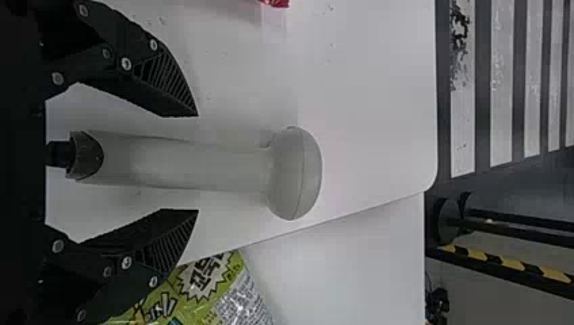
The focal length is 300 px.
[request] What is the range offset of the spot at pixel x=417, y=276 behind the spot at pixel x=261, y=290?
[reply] The spot at pixel x=417, y=276 is 194 mm farther back.
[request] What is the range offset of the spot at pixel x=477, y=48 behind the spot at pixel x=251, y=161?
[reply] The spot at pixel x=477, y=48 is 2076 mm farther back.
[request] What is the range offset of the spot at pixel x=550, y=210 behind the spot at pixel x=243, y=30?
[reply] The spot at pixel x=550, y=210 is 3638 mm farther back.
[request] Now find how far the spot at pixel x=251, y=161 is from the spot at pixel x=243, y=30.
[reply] Around 111 mm, point to point.
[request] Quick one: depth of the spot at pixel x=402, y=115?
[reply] Around 382 mm.
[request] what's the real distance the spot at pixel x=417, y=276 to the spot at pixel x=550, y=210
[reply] Somewhere around 4697 mm.
